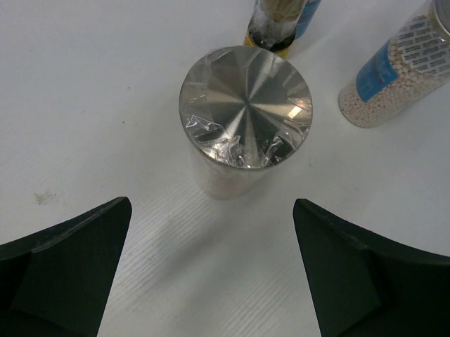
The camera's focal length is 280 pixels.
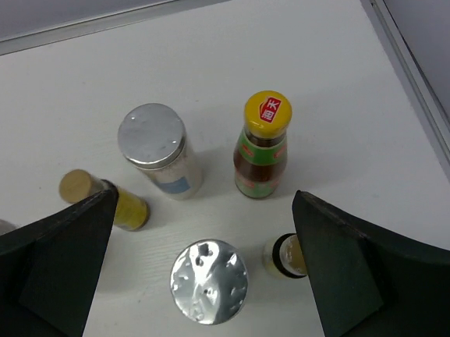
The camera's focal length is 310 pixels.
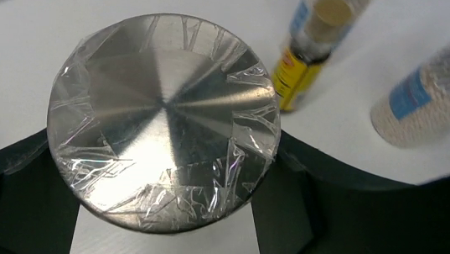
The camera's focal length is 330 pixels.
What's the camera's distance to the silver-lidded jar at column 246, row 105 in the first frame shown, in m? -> Close to 0.14 meters.
